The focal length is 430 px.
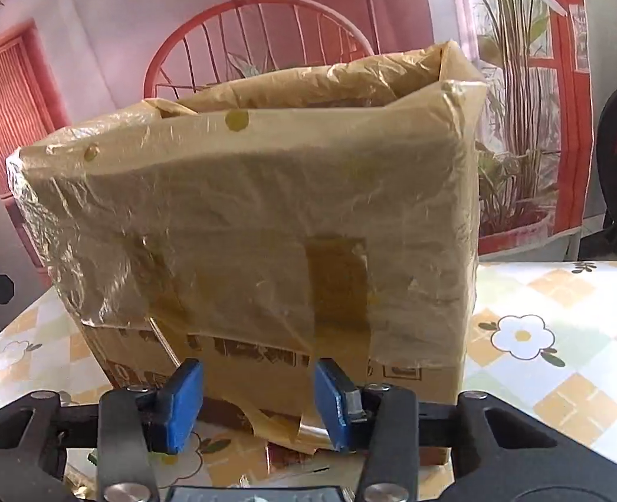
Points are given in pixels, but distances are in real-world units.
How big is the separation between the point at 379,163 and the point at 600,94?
135.3 cm

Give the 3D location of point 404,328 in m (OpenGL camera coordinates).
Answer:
(0.046, -0.036, -0.201)

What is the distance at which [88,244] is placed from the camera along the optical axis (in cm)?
25.0

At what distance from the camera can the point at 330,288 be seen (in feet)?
0.665

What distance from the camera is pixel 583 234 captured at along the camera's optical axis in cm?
120.5

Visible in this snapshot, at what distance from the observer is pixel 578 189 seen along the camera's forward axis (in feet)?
2.919

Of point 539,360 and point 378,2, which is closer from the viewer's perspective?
point 539,360

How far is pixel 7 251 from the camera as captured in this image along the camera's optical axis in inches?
42.69

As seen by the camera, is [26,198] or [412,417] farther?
[26,198]

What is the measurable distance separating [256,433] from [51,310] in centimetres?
39.3

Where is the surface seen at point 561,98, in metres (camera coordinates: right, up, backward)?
(0.539, 0.316, -0.774)

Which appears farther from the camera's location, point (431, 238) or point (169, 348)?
point (169, 348)

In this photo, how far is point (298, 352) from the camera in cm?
23.0

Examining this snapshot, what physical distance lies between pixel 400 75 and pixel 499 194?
637 mm

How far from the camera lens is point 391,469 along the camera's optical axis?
0.210 feet

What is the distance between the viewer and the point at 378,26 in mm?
668

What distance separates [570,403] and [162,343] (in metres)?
0.296
